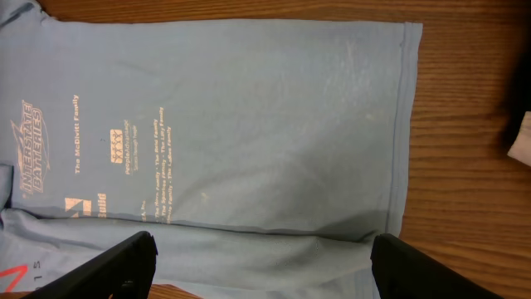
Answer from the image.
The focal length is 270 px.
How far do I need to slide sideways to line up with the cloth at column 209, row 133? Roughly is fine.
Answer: left: 6 centimetres
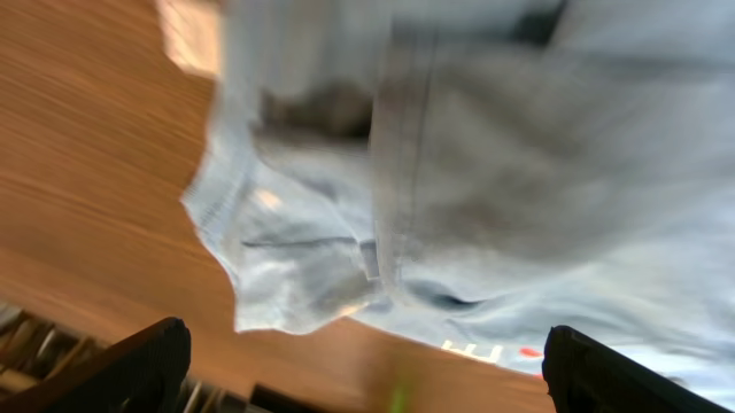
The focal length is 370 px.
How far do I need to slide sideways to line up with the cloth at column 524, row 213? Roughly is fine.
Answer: right: 6 centimetres
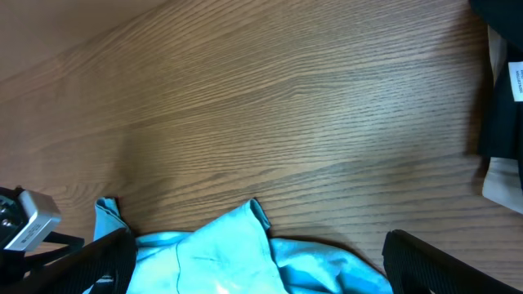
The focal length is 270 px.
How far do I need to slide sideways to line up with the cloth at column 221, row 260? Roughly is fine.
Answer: left: 5 centimetres
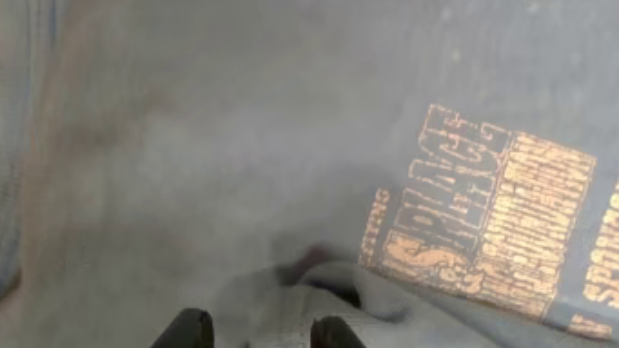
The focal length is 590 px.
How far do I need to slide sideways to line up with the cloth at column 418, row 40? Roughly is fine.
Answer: right: 4 centimetres
